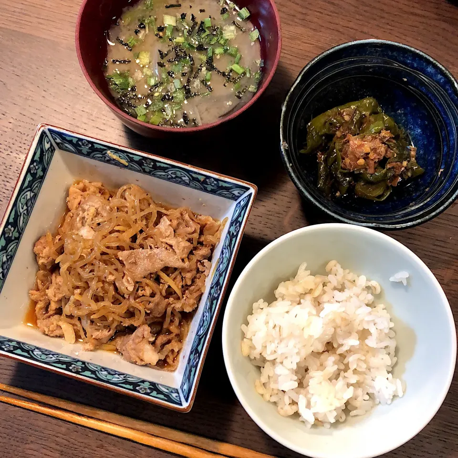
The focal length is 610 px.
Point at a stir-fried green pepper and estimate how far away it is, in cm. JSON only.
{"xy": [359, 150], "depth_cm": 32.2}
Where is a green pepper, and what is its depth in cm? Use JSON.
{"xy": [333, 121], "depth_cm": 33.2}
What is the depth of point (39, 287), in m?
0.33
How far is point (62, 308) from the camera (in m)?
0.33
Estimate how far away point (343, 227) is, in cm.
29.7
